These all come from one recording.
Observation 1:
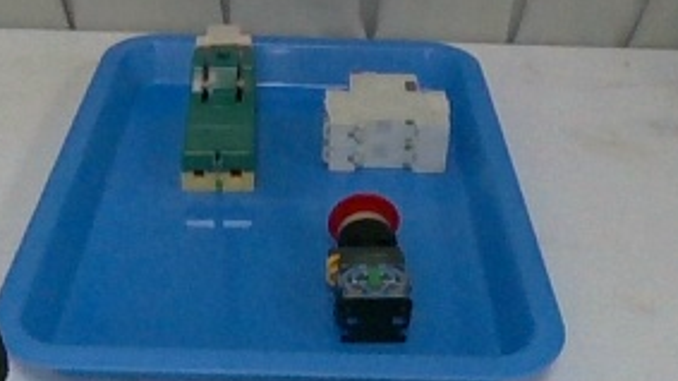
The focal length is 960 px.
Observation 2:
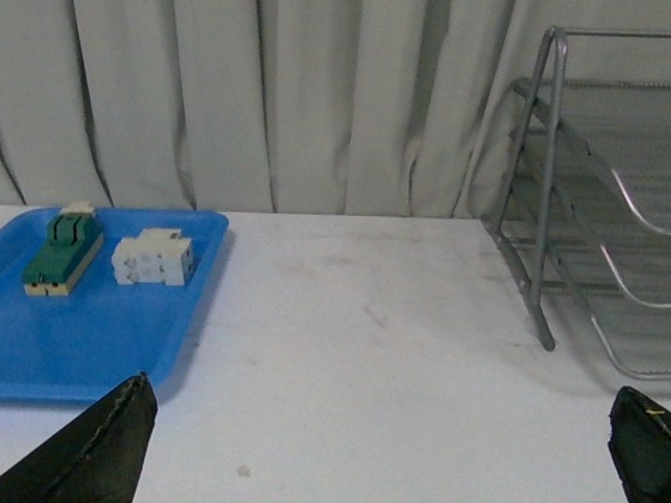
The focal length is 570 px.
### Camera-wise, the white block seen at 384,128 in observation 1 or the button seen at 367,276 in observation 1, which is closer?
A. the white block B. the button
B.

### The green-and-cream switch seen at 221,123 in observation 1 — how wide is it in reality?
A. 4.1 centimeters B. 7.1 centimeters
A.

